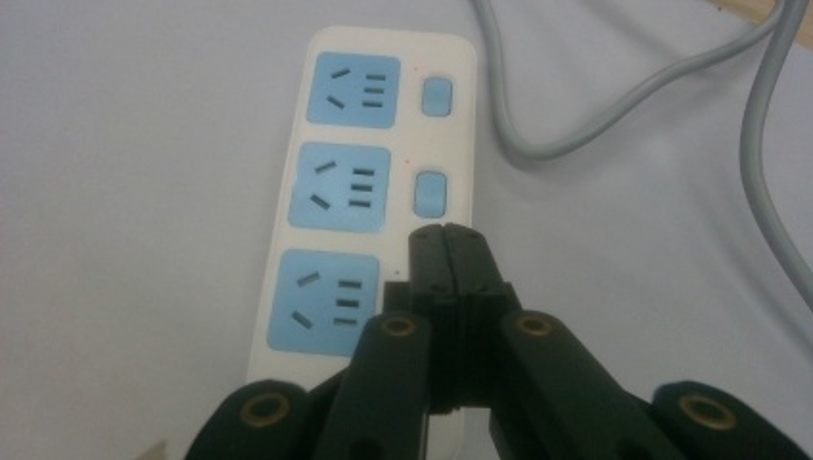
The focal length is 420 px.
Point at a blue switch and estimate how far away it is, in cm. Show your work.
Location: (430, 183)
Edges: (415, 194), (445, 194)
Apparent span = 445 − 415 = 30 px
Real span ≈ 1.1 cm
Distance = focal length × real span / apparent span = 420 × 1.1 / 30 = 15.4 cm
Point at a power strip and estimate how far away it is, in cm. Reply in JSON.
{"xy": [380, 163], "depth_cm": 15.6}
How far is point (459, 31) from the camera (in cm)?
21.0
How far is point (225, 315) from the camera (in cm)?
16.7
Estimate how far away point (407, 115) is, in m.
0.163
